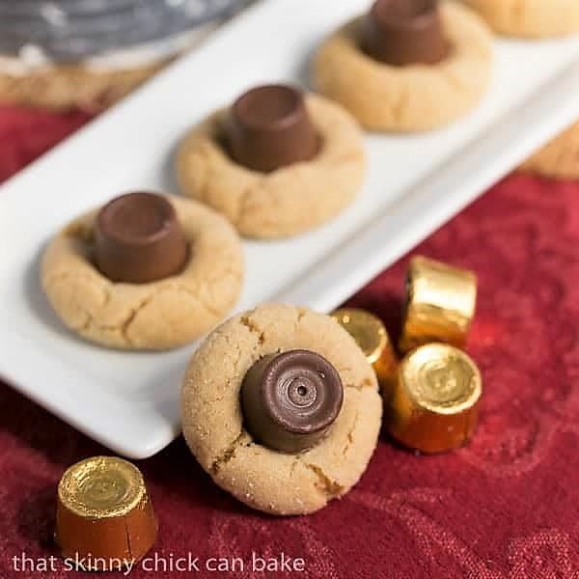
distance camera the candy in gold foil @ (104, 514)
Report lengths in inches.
13.4
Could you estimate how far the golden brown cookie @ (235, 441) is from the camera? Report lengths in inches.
13.9
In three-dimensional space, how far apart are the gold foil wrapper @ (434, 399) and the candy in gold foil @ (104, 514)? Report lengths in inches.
2.9
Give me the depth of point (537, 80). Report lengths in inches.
17.6
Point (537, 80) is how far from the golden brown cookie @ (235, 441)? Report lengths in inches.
5.7
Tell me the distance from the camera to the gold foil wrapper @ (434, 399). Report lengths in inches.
14.4
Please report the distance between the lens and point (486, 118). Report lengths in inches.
17.2
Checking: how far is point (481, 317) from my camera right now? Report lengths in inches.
15.8
